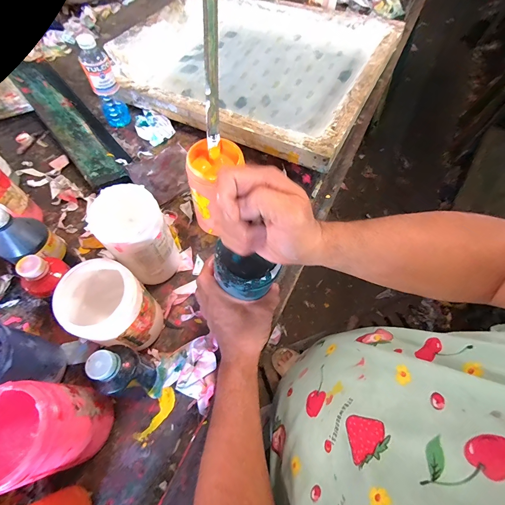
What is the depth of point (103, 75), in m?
0.60
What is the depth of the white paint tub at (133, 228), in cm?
46.2
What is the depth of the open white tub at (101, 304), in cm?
40.9
